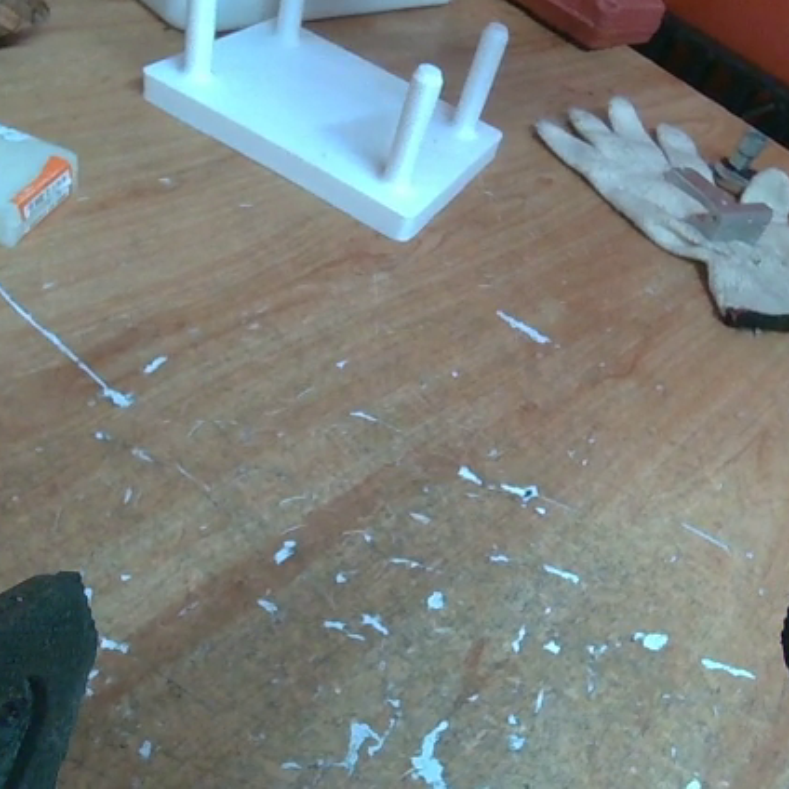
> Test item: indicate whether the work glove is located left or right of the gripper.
right
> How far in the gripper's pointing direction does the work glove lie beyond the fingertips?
around 31.3 cm
